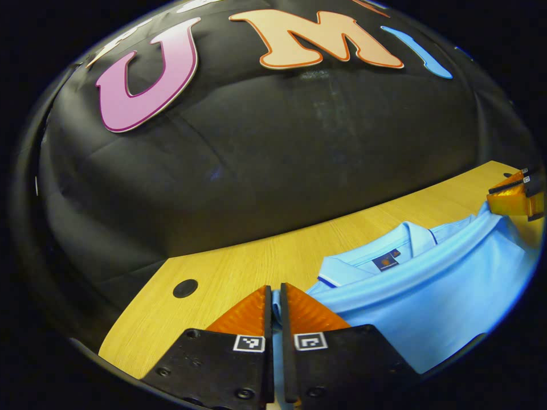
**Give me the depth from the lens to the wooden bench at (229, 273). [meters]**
The wooden bench at (229, 273) has a depth from the camera of 0.261 m.

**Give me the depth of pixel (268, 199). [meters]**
Pixel (268, 199) has a depth from the camera of 0.313 m.

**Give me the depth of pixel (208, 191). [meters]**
Pixel (208, 191) has a depth from the camera of 0.305 m.

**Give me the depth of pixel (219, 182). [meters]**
Pixel (219, 182) has a depth from the camera of 0.299 m.

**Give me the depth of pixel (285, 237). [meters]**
Pixel (285, 237) has a depth from the camera of 0.316 m.

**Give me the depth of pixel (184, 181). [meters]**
Pixel (184, 181) has a depth from the camera of 0.297 m.

